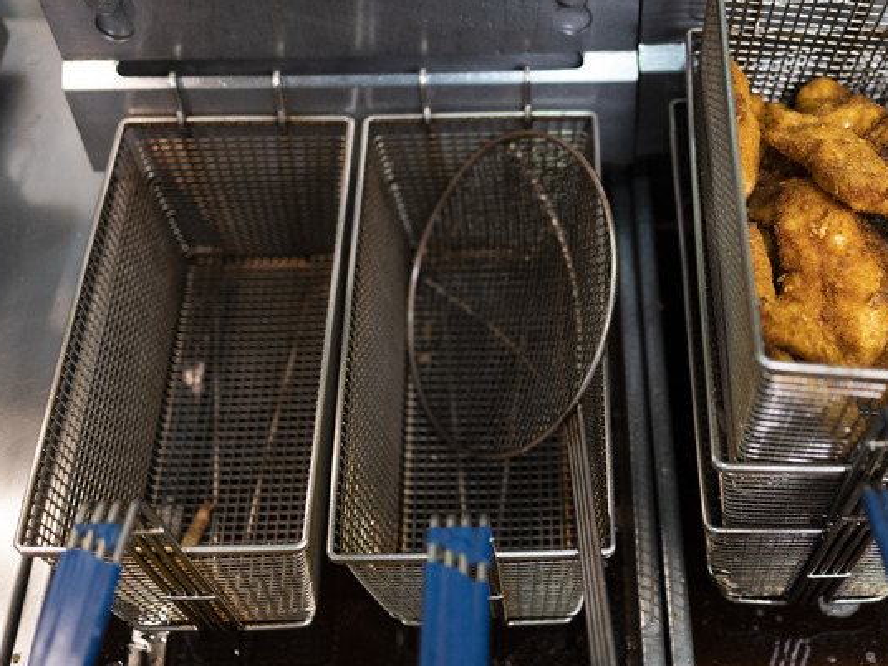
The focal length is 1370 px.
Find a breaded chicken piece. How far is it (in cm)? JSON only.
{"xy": [825, 282], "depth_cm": 84.1}
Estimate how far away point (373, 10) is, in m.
0.946
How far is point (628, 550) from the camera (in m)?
0.920
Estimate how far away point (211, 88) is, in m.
0.982
